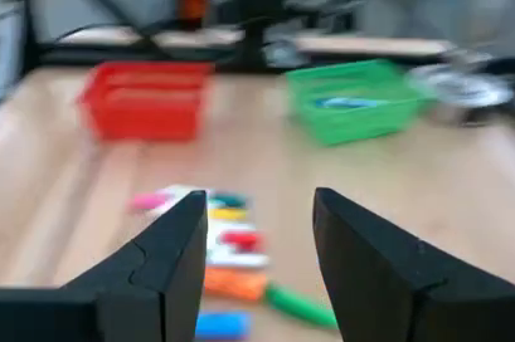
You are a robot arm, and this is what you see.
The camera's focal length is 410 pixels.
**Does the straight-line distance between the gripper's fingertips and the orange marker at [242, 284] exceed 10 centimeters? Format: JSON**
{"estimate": true}

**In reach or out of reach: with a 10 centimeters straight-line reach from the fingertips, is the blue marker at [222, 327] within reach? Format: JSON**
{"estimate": false}

